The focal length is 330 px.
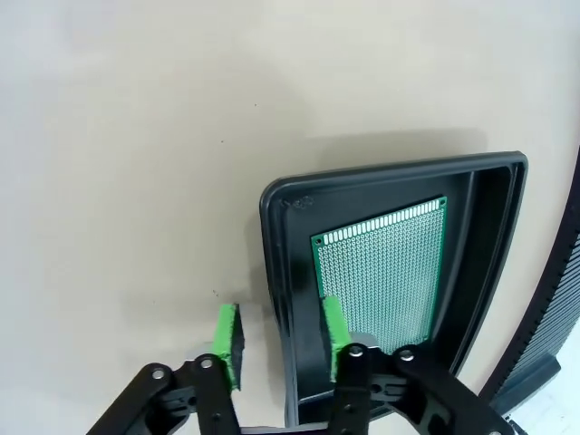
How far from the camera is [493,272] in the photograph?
0.534ft

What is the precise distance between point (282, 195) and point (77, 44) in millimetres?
92

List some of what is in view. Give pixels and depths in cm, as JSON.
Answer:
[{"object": "table", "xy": [137, 136], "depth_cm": 10.8}, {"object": "tray", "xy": [304, 258], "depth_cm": 15.1}]

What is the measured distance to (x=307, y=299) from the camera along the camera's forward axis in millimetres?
162

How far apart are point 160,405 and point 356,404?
0.200ft

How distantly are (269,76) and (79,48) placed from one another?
0.237 ft

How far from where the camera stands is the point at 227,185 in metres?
0.127

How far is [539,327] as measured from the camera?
0.865ft

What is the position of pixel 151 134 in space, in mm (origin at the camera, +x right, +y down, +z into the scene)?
(-50, -32, 109)

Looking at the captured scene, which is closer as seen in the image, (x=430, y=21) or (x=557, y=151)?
(x=430, y=21)

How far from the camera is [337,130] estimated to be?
0.130 meters

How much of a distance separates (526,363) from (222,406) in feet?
1.359

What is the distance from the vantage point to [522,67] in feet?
0.467

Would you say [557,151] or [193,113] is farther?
[557,151]

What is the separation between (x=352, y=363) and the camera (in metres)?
0.098

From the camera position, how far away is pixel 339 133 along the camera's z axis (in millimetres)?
131

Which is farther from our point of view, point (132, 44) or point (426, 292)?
point (426, 292)

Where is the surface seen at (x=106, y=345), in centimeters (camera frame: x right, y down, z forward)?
(-9.4, 6.4, 14.2)
